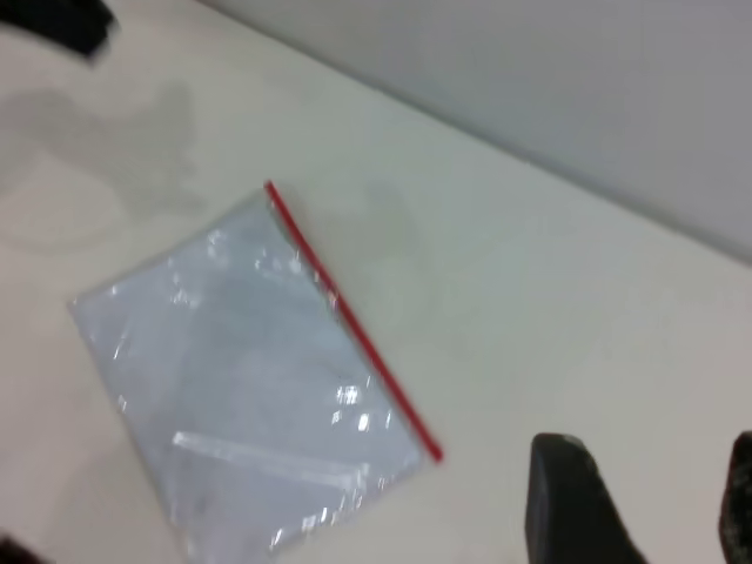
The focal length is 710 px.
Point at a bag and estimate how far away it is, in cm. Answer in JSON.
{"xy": [248, 366], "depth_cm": 67.4}
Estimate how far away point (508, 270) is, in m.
0.708
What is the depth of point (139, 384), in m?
0.670
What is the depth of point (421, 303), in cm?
69.6
